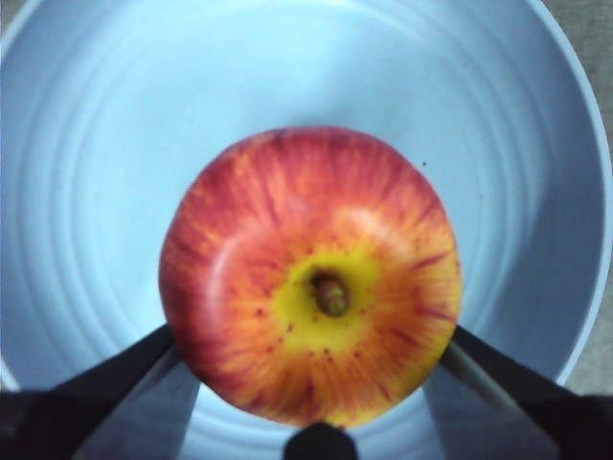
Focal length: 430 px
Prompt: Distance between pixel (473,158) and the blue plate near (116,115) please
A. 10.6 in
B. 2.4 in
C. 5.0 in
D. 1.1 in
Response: C. 5.0 in

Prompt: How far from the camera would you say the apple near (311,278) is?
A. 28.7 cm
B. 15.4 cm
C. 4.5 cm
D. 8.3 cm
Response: D. 8.3 cm

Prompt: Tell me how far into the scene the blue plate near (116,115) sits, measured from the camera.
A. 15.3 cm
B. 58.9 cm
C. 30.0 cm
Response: A. 15.3 cm

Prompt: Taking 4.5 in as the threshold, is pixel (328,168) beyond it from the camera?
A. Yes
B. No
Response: B. No

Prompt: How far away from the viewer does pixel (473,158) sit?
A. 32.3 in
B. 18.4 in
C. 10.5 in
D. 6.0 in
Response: D. 6.0 in

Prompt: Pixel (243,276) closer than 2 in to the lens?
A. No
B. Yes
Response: A. No

